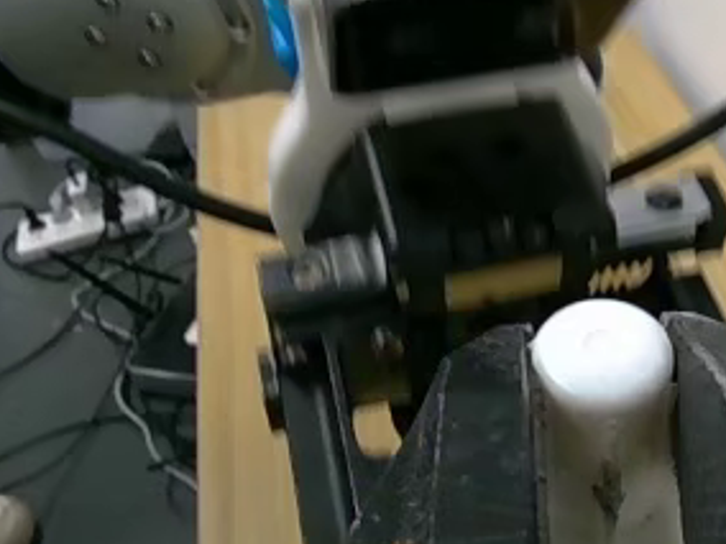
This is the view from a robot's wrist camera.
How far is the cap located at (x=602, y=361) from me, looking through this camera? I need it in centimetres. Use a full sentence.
The distance from the camera to the cap located at (x=602, y=361) is 9.1 centimetres.
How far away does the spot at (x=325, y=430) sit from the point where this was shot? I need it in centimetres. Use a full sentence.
Seen from the camera, the spot at (x=325, y=430) lies at a depth of 16.5 centimetres.
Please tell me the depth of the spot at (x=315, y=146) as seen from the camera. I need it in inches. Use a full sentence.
The camera sees the spot at (x=315, y=146) at a depth of 6.7 inches.
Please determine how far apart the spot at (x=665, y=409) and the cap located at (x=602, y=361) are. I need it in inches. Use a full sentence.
Taking depth into account, the spot at (x=665, y=409) and the cap located at (x=602, y=361) are 0.3 inches apart.
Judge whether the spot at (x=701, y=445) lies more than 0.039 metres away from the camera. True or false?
true
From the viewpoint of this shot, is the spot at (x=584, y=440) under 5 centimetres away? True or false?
false
